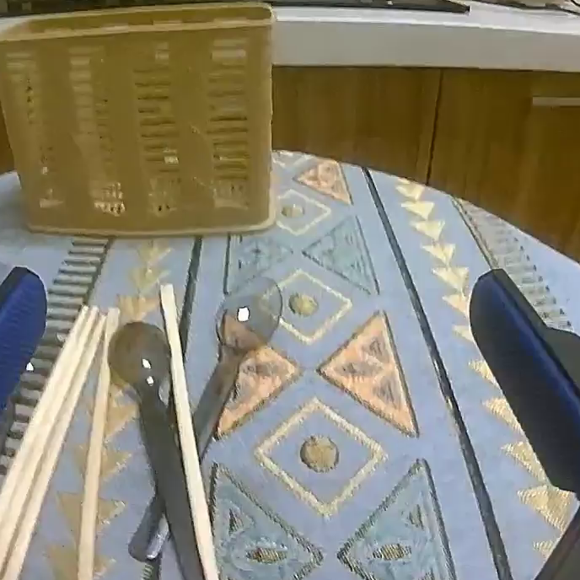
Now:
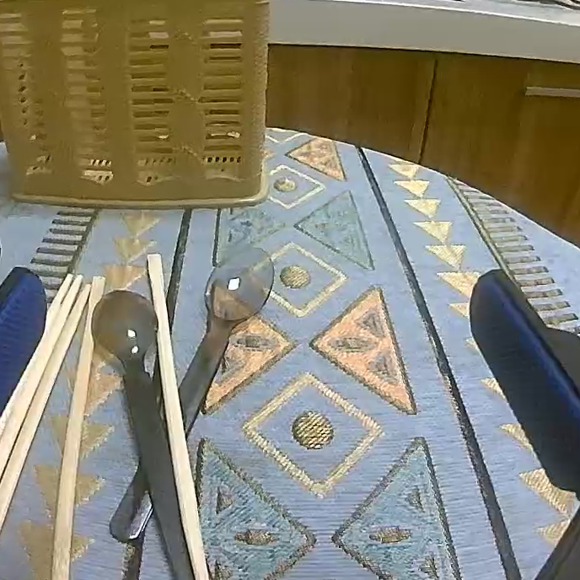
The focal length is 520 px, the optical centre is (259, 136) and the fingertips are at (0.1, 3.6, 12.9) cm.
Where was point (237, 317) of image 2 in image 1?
[248, 345]
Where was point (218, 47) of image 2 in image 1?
[224, 78]
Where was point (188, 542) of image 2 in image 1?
[202, 557]
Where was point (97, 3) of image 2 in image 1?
[103, 41]
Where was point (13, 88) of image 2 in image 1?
[23, 123]
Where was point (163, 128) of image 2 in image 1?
[172, 158]
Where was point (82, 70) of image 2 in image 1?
[91, 105]
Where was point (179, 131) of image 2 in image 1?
[188, 162]
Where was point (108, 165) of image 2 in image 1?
[119, 196]
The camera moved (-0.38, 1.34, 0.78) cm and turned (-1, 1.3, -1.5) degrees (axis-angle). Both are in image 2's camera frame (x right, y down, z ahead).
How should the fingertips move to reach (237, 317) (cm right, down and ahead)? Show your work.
In image 1: (248, 345)
Lens distortion: too large to triangulate
Depth ~ 24.6 cm
Right of the camera ~ -1.1 cm
Down from the camera ~ 8.9 cm
Offset = (right, down, depth) - fingertips = (-1.1, 8.9, 24.6) - (0.1, 3.6, 12.9) = (-1.2, 5.3, 11.7) cm
Is that point where the fingertips would close? no
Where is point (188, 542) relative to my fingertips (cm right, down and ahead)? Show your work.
In image 1: (202, 557)
Lens distortion: too large to triangulate
Depth ~ 13.4 cm
Right of the camera ~ -2.4 cm
Down from the camera ~ 13.7 cm
Offset = (right, down, depth) - fingertips = (-2.4, 13.7, 13.4) - (0.1, 3.6, 12.9) = (-2.5, 10.1, 0.5) cm
Is that point where the fingertips would close? no
